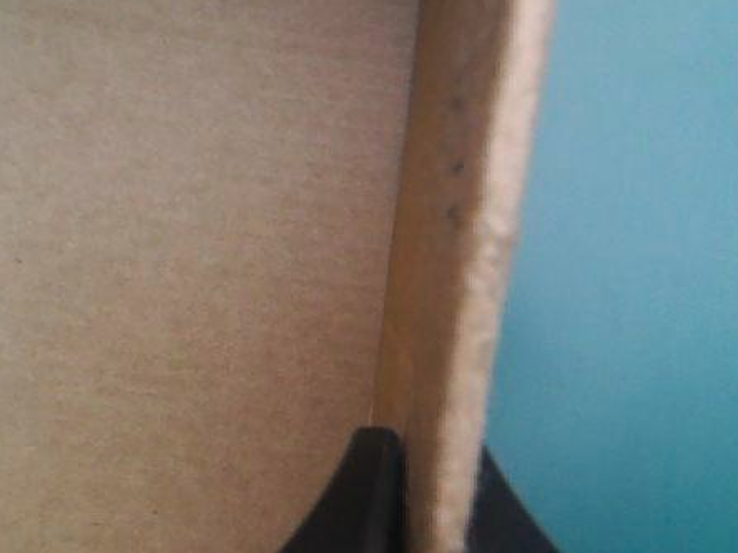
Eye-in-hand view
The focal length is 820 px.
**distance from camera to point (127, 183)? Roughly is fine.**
20 cm

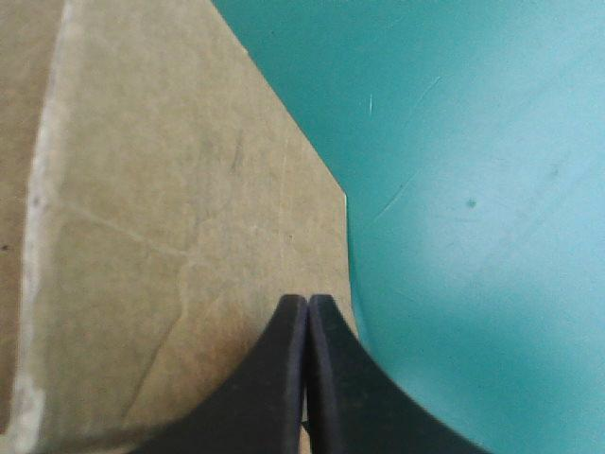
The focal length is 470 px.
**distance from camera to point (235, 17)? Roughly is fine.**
30 cm

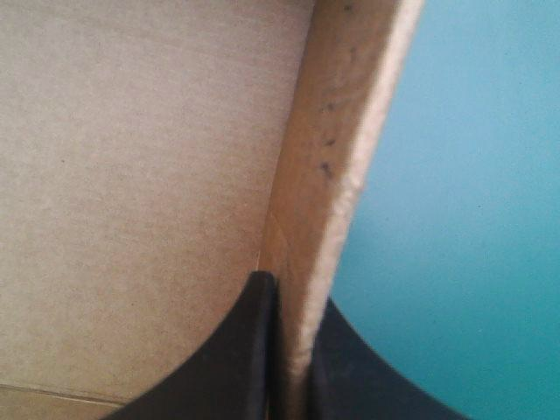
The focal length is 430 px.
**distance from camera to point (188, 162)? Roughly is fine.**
18 cm

